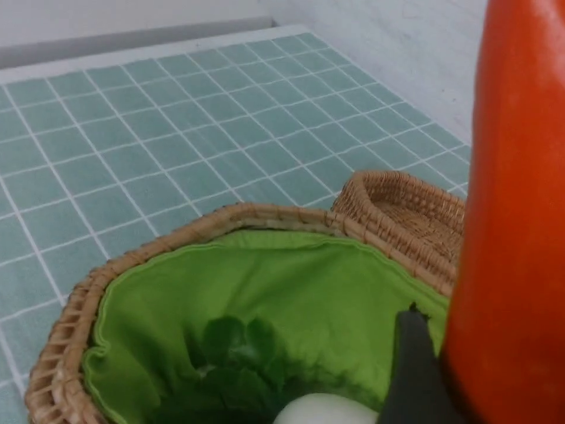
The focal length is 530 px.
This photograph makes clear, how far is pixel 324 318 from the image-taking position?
0.300 meters

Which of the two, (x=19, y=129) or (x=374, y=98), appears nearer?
(x=19, y=129)

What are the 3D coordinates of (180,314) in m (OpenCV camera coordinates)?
(-0.051, 0.052, 0.273)

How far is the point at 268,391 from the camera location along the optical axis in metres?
0.305

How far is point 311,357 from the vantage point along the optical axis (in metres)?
0.316

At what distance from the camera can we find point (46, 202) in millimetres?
489

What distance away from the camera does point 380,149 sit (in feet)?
1.988

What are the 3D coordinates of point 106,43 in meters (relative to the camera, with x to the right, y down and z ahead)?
(-0.240, -0.229, 0.747)

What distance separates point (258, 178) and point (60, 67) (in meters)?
0.326

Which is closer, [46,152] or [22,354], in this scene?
[22,354]

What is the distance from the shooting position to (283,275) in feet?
0.948

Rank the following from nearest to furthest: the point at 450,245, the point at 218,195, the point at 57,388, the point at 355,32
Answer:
the point at 57,388 → the point at 450,245 → the point at 218,195 → the point at 355,32

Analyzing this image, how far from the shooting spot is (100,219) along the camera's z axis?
0.477 m

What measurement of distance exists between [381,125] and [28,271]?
417 mm

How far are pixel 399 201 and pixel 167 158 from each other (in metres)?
0.246

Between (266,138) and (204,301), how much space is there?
0.349 m

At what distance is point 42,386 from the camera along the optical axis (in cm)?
21.8

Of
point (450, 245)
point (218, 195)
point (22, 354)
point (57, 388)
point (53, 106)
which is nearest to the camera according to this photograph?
point (57, 388)

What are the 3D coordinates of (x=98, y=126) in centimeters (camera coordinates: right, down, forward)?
(-19.9, -9.2, 59.1)

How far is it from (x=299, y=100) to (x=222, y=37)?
0.210 m

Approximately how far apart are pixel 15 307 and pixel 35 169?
0.568ft

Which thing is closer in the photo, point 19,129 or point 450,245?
point 450,245

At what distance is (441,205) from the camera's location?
447mm
